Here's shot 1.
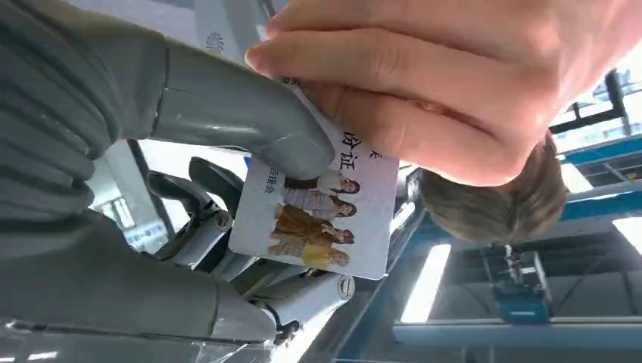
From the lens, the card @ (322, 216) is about 11.7cm away.
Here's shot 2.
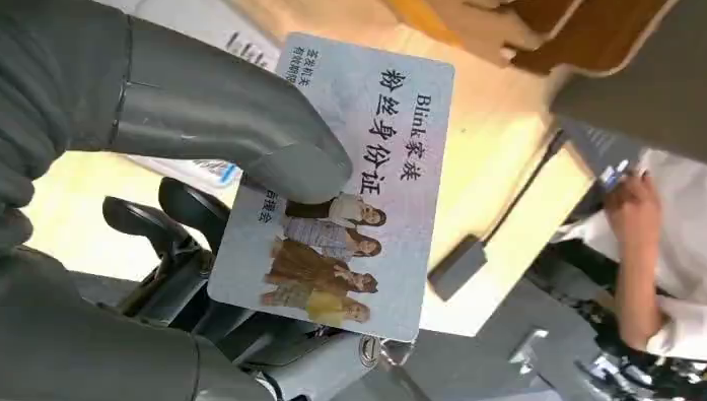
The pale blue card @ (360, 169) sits 12.5cm from the camera.
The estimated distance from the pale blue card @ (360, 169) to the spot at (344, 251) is 2.4cm.
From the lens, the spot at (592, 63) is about 19.1cm away.
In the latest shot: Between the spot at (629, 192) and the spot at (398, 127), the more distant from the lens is the spot at (629, 192).
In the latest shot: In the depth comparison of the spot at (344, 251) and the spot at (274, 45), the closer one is the spot at (344, 251).
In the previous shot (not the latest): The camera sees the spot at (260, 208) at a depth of 11.7cm.
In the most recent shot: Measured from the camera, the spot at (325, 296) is 11.6cm away.
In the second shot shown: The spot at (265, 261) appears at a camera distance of 11.7cm.
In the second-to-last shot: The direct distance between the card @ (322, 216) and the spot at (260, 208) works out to 2.3cm.
